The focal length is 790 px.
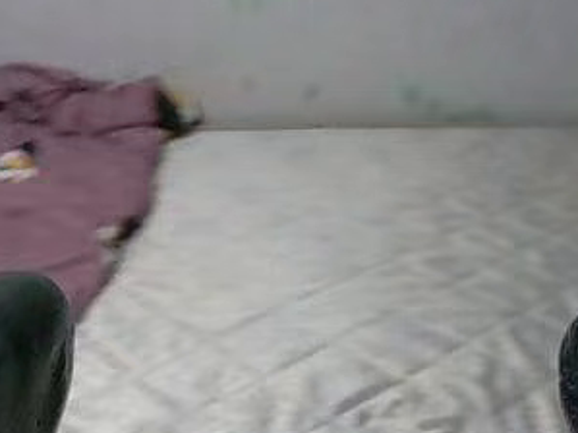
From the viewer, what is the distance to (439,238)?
102.1 cm

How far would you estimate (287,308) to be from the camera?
34.74 inches

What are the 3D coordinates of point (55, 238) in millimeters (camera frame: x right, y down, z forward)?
(-305, 30, 1011)

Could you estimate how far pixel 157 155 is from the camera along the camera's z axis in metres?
1.31

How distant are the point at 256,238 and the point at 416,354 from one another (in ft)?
1.08

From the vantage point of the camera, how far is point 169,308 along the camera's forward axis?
35.26 inches

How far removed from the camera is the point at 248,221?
3.608ft

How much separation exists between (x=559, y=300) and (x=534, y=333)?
75 mm

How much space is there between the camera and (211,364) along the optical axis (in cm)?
79.1

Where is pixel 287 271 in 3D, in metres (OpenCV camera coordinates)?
(-0.004, 0.069, 0.958)

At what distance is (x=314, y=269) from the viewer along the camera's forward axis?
3.150 ft

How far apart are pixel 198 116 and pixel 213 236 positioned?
1.540 ft

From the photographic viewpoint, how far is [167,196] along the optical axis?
119.4cm

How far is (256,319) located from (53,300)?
77.6cm

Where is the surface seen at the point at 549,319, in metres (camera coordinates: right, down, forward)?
(0.279, 0.112, 0.839)

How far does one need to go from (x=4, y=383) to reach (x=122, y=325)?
0.81 m

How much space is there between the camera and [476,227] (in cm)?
104.7
